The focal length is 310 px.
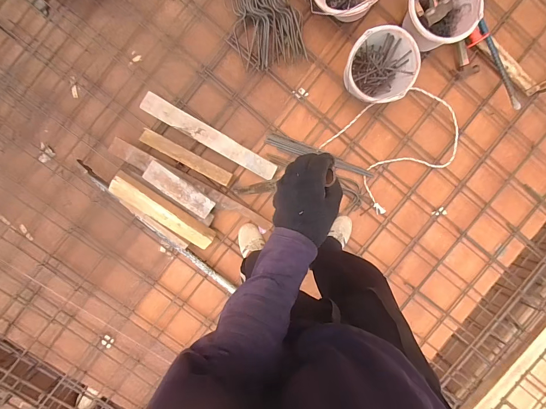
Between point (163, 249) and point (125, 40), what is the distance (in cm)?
81.8

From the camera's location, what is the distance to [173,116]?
1.102 m

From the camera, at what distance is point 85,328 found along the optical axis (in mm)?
1280

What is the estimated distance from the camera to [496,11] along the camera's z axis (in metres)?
1.254

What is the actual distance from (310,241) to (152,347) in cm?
115.2

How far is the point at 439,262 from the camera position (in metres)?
1.290

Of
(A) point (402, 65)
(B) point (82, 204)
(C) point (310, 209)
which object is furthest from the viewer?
(B) point (82, 204)

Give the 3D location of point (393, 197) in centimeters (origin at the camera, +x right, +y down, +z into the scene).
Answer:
(49.0, -2.8, 125.3)

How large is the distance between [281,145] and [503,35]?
1023 mm

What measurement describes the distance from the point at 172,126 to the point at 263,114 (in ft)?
1.128

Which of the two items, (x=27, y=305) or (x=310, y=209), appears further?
(x=27, y=305)

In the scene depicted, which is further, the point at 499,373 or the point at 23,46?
the point at 499,373

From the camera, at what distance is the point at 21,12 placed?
1.177m

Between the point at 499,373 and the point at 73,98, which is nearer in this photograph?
the point at 73,98

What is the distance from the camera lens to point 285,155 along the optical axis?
1.198 metres

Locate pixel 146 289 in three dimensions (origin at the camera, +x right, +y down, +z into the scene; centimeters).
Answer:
(-51.7, 34.7, 125.9)

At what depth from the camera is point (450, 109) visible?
122.5cm

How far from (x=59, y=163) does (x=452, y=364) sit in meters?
1.815

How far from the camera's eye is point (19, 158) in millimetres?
1165

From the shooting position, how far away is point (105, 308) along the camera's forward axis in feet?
4.183

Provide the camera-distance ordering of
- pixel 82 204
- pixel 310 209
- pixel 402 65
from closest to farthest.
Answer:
pixel 310 209 < pixel 402 65 < pixel 82 204

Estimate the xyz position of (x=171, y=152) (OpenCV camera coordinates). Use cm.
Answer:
(-35.9, -18.3, 109.1)

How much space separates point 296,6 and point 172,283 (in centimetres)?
120.2
